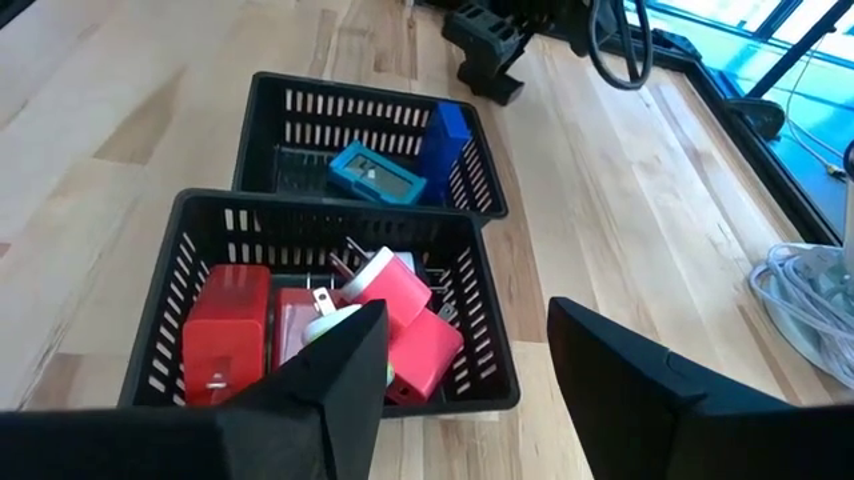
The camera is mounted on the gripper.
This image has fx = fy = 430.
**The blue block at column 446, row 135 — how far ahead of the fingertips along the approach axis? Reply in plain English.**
For the fingertips to be even with the blue block at column 446, row 135, the arm must advance 19.1 centimeters.

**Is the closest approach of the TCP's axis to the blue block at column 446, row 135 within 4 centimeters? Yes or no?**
yes

